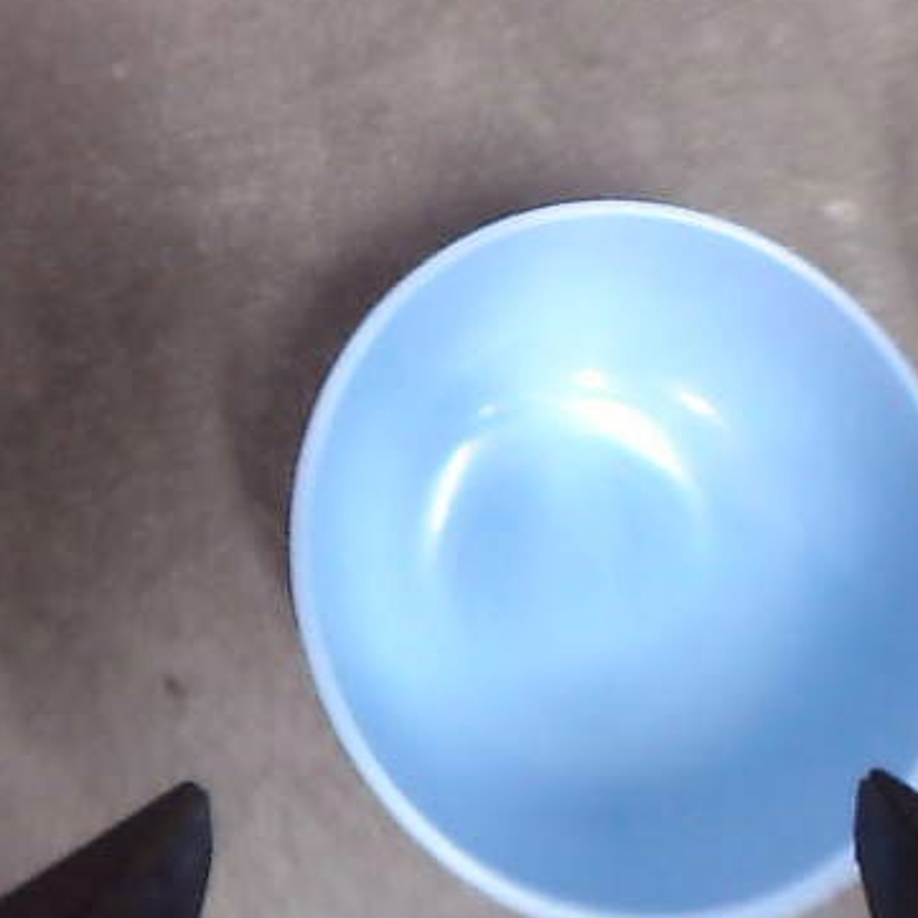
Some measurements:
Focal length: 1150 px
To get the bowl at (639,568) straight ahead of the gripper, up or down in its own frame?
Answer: down
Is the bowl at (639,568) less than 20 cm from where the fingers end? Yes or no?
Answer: yes
